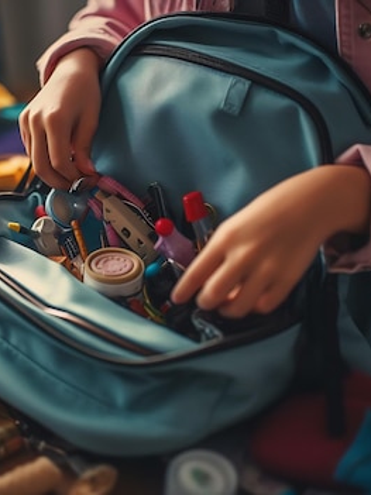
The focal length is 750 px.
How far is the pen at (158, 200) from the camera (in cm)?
59.2
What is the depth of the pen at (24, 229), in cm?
60.5
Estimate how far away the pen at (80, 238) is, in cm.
60.3
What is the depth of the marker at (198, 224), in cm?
53.9
